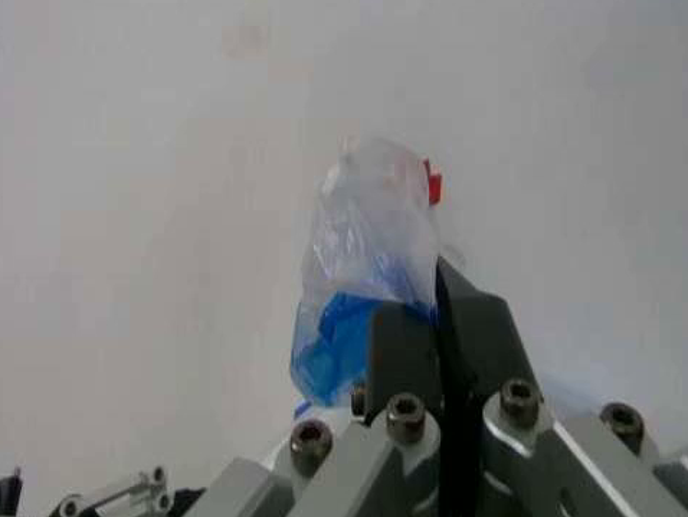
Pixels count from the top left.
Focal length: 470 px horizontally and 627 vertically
Operator: How far is the surface at column 43, row 380 from me, looking through this camera (millimetres)?
Robot: From where the picture was taken, the surface at column 43, row 380 is about 714 mm away.
Operator: Estimate the camera's range to the surface at column 277, row 52. Answer in millimetres.
Robot: The surface at column 277, row 52 is at a depth of 543 mm.
Operator: The surface at column 287, row 324 vs the surface at column 104, row 164: is the first one nearer the camera?
Robot: Yes.
